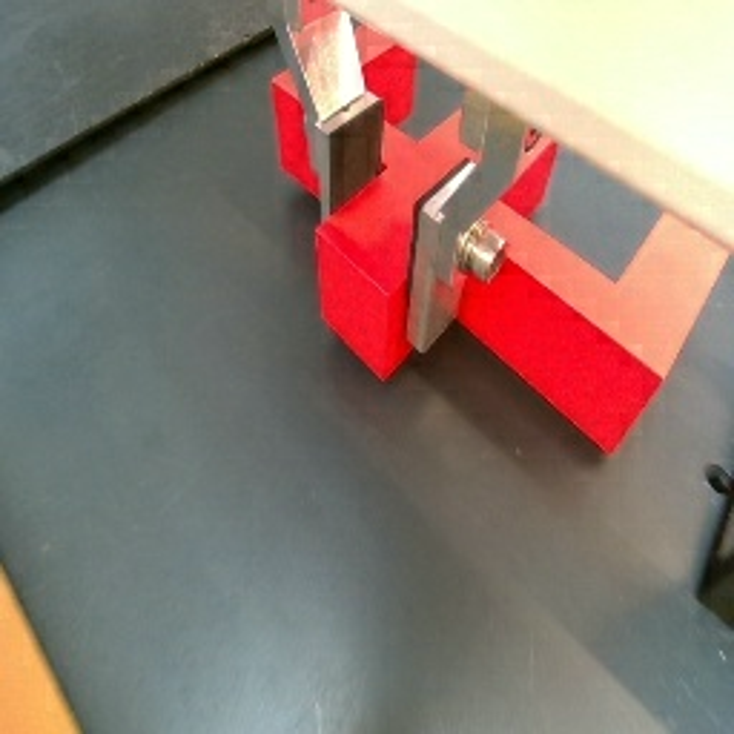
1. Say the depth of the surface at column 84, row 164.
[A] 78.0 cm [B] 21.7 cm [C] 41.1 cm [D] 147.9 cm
B
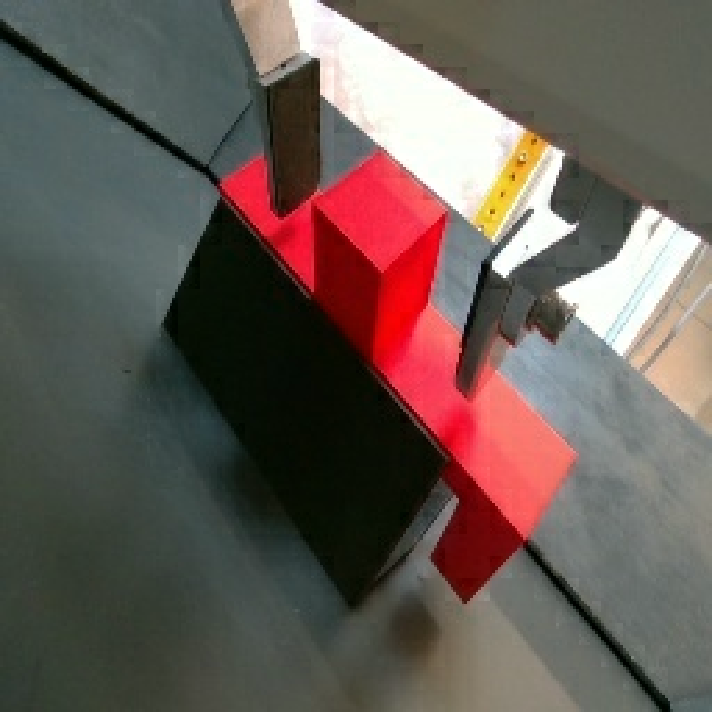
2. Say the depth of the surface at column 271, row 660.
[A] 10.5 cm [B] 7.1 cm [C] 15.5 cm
A
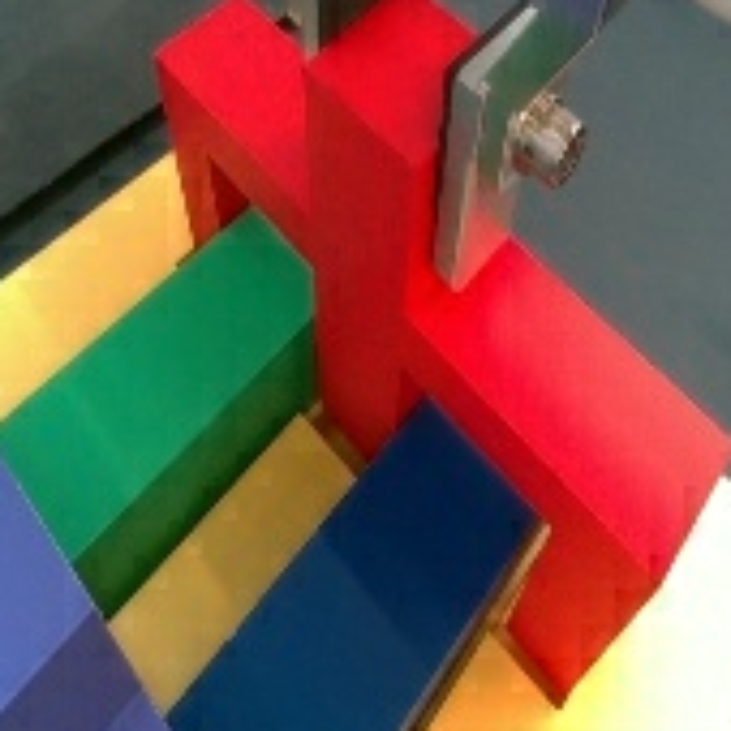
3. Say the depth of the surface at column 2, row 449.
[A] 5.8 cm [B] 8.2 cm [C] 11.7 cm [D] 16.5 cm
D
